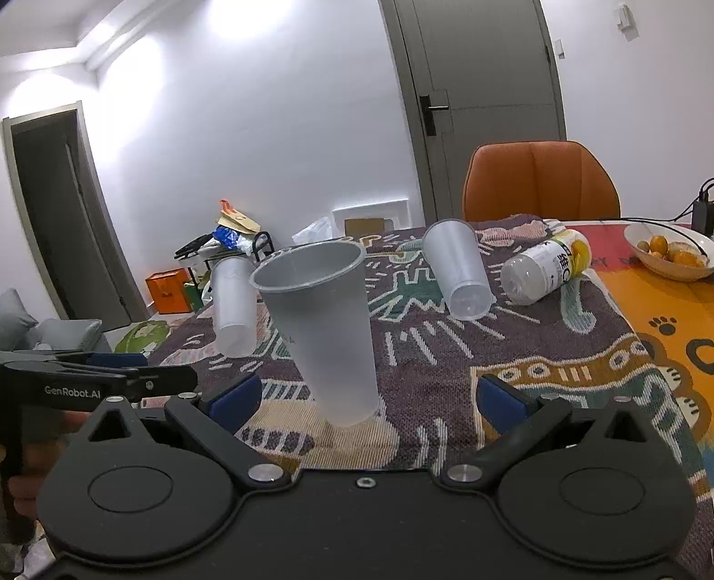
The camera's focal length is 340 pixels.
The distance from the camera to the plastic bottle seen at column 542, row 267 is 13.7 in.
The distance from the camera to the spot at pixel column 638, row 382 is 8.1 in.
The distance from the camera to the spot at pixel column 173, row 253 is 92.6 in.
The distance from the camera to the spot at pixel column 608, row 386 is 9.1 in.
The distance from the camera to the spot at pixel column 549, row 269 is 13.8 in.
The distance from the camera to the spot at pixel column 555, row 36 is 44.4 in.
